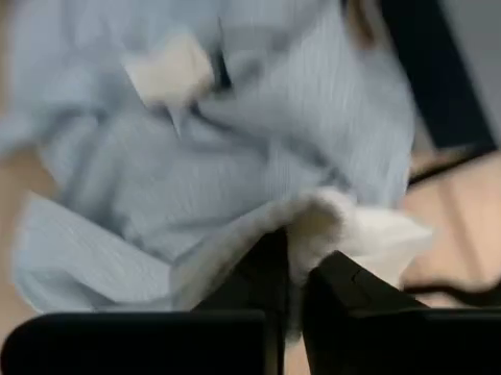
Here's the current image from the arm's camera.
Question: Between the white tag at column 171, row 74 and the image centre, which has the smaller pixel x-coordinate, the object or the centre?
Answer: the object

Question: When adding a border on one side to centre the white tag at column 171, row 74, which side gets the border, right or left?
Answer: left

